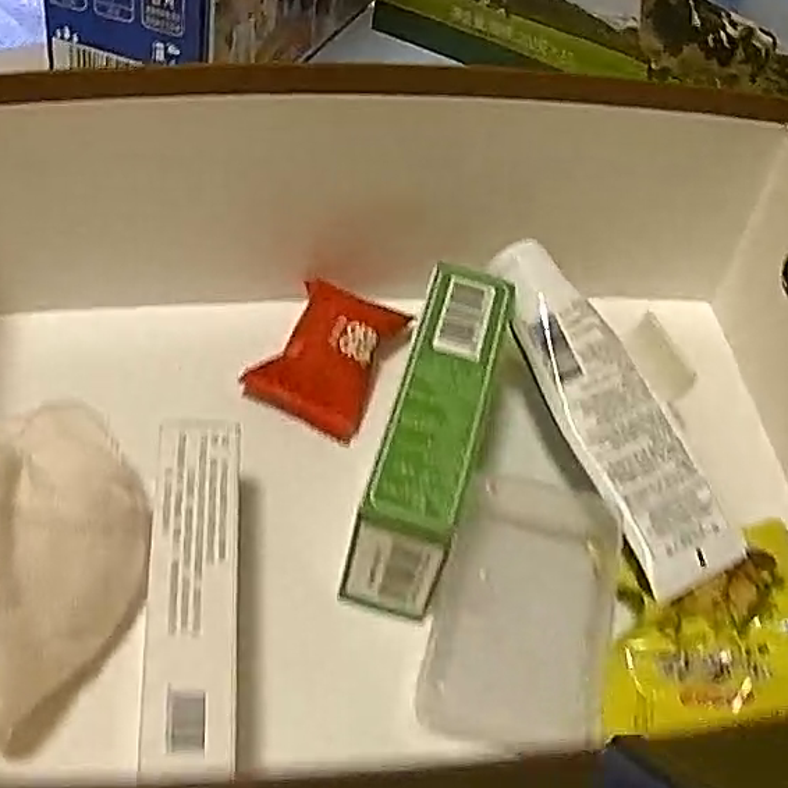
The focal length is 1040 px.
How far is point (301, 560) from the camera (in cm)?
35.9
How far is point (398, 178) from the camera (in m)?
0.378
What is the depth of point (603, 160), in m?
0.377
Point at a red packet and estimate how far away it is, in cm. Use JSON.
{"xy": [326, 369], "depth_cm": 38.8}
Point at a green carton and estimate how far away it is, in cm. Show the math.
Pixel: (419, 483)
Edge pixels: (387, 427), (477, 455)
Span in pixels = sqrt((477 - 387)**2 + (455 - 427)**2) = 94 px
Physical span ~ 3.0 cm
Distance = focal length * physical span / span in pixels = 1040 * 3.0 / 94 = 33.2 cm
